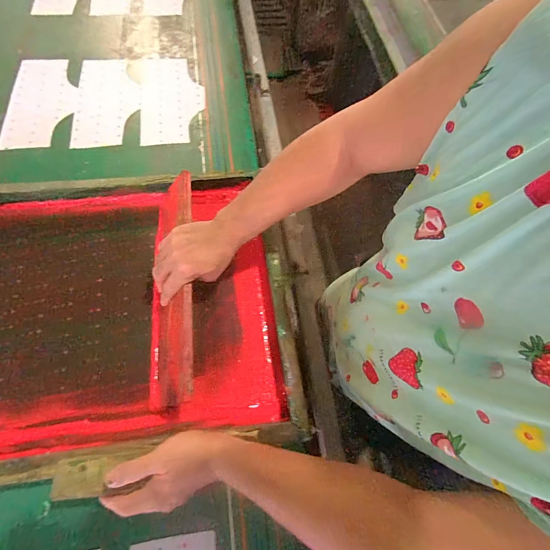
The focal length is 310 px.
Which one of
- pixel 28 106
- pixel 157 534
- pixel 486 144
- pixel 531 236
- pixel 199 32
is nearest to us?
pixel 531 236

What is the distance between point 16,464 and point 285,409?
38.1 centimetres

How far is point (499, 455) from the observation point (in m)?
0.226

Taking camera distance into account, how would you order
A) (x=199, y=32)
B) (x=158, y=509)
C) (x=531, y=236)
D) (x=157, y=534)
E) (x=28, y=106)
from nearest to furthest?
(x=531, y=236), (x=158, y=509), (x=157, y=534), (x=28, y=106), (x=199, y=32)

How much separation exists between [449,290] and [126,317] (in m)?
0.517

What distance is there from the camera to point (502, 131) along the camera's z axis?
0.723 feet

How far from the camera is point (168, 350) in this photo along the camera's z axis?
1.580 ft

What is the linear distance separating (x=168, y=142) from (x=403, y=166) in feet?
1.886

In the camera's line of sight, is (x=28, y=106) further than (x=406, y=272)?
Yes

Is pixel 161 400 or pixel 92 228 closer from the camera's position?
pixel 161 400

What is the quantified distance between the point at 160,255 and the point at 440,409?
1.394 ft

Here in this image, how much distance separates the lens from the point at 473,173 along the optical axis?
23.9cm

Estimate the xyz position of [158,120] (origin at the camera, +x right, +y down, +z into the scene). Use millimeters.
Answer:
(-284, -375, 751)

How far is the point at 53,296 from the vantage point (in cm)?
56.7

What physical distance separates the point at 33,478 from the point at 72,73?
3.084ft

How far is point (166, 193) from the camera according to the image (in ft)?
2.066

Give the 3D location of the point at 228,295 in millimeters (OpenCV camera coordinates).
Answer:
(-86, 38, 581)

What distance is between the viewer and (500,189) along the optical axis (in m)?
0.221

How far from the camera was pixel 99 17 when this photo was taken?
3.006ft

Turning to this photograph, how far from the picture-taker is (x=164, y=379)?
0.468 m

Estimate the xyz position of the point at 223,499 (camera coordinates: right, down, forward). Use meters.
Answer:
(-0.077, 0.336, 0.463)

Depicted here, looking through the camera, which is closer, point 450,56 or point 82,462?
point 450,56

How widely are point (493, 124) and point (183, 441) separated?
44.8cm
